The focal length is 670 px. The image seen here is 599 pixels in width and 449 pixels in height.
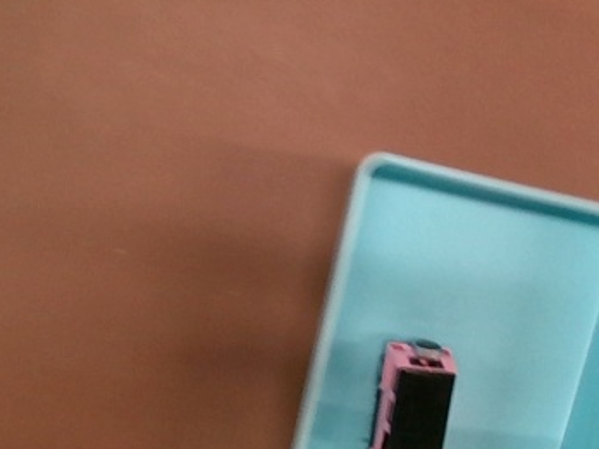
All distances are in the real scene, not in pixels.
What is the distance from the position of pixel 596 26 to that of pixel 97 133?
37.8cm

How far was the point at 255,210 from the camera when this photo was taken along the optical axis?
0.501 m

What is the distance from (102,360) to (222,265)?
11.6 centimetres

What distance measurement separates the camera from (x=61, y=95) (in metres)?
0.486

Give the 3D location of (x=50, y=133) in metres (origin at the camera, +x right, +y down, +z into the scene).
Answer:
(-0.176, -0.065, 0.489)

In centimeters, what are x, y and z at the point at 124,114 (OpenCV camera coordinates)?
(-12.4, -7.8, 48.9)

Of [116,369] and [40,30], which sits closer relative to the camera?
[40,30]

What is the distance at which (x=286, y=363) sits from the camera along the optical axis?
0.517 meters

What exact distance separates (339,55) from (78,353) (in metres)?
0.295

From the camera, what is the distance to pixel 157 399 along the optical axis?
51.8 centimetres

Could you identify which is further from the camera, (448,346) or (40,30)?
(448,346)

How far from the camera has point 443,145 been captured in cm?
49.8

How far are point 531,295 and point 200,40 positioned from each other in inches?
12.44

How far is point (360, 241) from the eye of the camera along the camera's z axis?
0.504m

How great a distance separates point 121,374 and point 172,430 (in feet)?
0.196

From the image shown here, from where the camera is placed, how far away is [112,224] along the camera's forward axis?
19.64 inches

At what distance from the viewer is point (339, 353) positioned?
51.5 cm

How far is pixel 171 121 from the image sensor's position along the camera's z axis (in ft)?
1.608

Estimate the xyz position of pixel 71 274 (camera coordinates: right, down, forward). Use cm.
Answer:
(-16.7, 3.7, 50.3)

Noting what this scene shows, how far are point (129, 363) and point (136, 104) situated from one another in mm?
194
